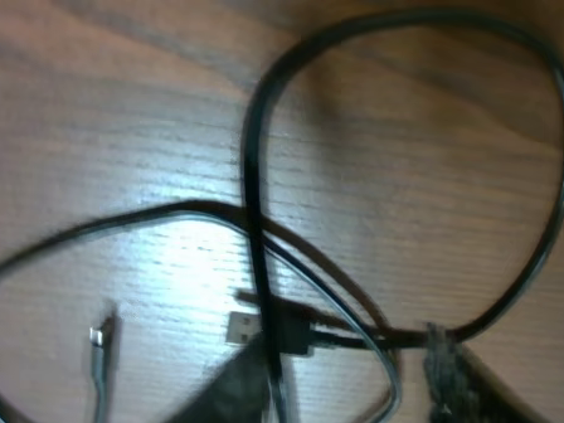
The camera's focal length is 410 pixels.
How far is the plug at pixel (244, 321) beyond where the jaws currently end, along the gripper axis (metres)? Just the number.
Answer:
0.061
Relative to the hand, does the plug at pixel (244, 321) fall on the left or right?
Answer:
left
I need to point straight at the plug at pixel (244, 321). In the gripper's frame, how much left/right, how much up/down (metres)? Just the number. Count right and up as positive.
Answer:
[-0.037, -0.032]
